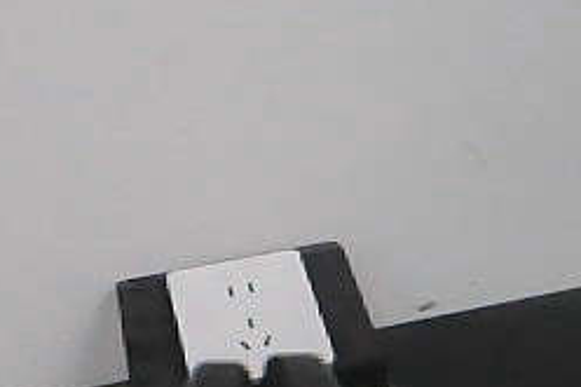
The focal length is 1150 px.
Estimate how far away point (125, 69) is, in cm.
69.4
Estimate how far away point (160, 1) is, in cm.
68.7
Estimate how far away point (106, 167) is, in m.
0.71
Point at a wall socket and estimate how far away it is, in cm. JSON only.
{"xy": [247, 313], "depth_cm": 69.4}
